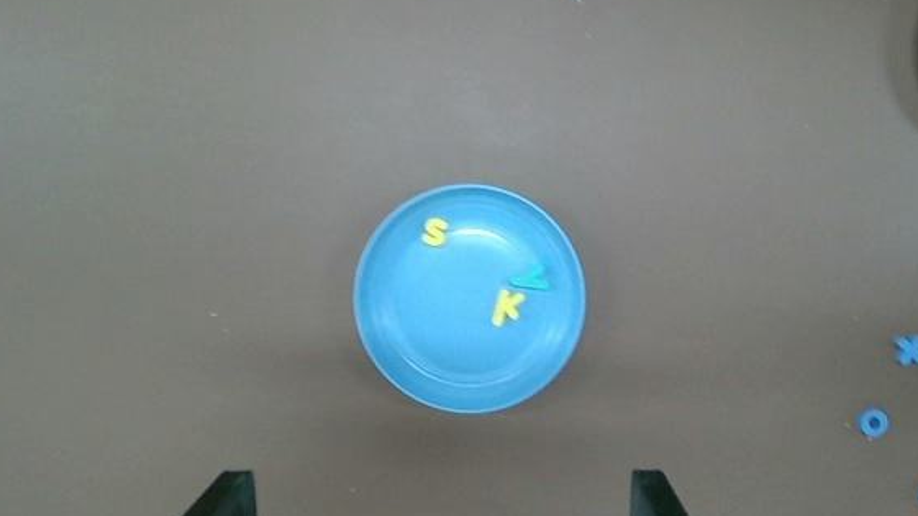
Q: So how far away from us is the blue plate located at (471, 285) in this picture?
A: 56.3 cm
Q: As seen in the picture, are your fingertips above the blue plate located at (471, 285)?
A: no
